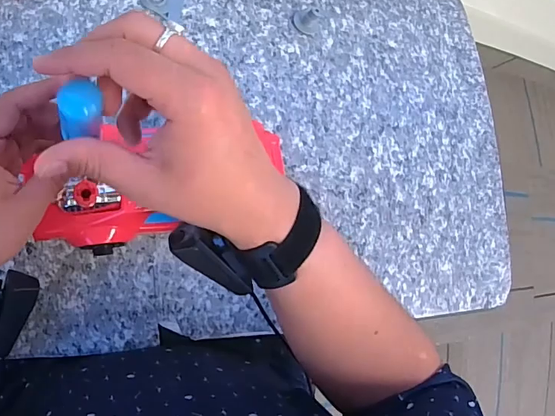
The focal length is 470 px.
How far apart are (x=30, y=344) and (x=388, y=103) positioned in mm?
492

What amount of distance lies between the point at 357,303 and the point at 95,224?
0.732 ft

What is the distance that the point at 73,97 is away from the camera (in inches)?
9.36

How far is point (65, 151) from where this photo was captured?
229mm

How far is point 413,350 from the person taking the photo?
35.4 cm

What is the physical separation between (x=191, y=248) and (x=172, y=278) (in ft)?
0.49

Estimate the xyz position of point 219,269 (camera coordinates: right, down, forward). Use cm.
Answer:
(-4.0, 4.2, 31.9)

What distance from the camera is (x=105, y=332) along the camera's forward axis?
41.3 centimetres

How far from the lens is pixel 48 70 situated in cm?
22.2

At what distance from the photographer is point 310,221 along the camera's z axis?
0.975 feet

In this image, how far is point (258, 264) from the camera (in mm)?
285

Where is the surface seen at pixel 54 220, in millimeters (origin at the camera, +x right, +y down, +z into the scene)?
(-184, 6, 359)

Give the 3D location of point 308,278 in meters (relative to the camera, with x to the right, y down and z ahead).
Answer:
(0.020, 0.044, 0.299)

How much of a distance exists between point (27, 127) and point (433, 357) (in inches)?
14.51

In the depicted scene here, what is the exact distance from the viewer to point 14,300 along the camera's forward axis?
0.31m

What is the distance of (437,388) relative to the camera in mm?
356
